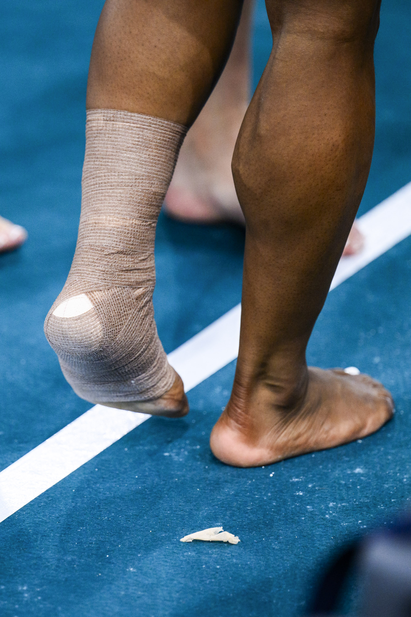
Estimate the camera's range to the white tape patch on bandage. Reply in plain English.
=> It's 111.3 cm away.
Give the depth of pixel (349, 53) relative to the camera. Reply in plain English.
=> I'd estimate 104.4 cm.
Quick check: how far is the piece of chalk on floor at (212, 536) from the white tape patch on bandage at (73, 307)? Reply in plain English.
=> My estimate is 29.6 cm.
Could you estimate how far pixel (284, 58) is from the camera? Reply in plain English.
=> 104.8 cm or so.
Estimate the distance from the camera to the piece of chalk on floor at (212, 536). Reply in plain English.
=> The depth is 114.4 cm.
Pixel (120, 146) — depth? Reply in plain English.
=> That's 115.1 cm.
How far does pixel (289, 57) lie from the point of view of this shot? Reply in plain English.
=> I'd say 104.4 cm.
